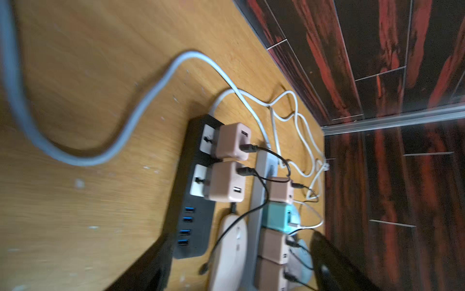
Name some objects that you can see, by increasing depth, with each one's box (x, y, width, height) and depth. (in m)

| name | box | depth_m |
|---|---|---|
| black power strip | [163, 114, 60, 145] | 0.183 |
| white computer mouse | [209, 214, 38, 77] | 0.232 |
| black USB cable | [284, 272, 34, 19] | 0.240 |
| teal USB charger | [262, 201, 39, 32] | 0.264 |
| white power strip | [240, 151, 38, 140] | 0.317 |

